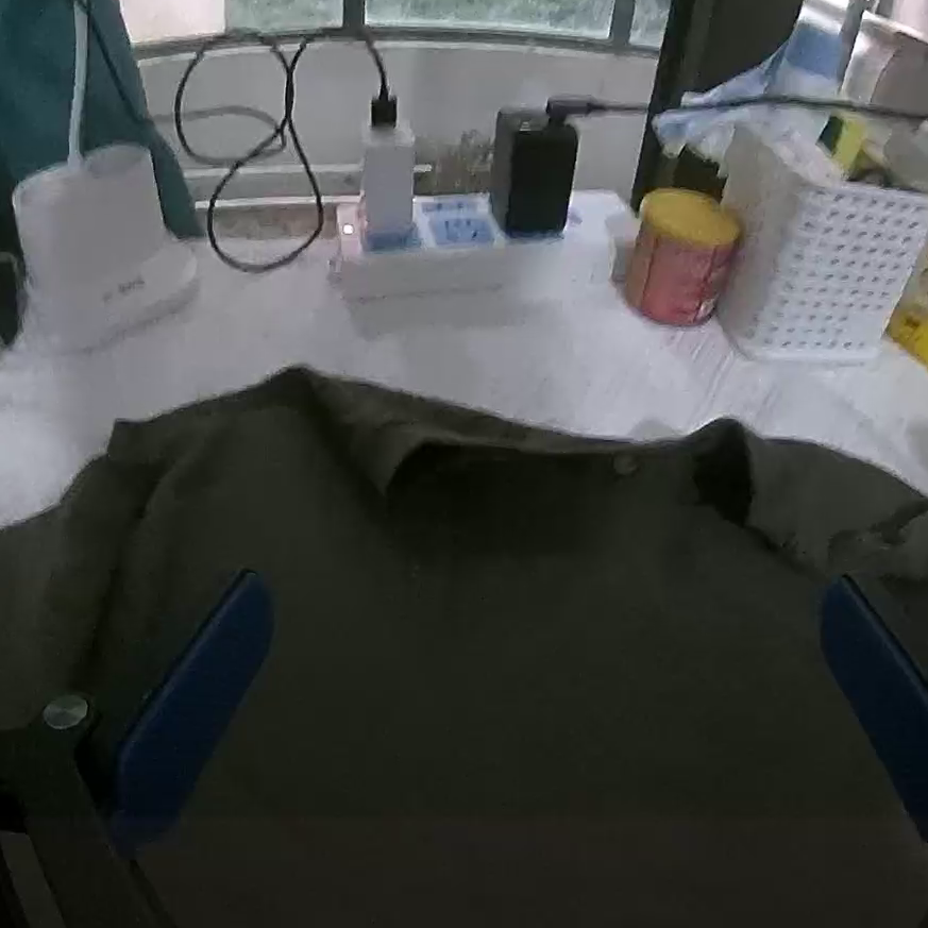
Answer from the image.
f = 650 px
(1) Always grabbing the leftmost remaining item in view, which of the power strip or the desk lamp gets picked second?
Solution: The power strip.
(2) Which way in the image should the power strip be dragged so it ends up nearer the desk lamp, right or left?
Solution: Left.
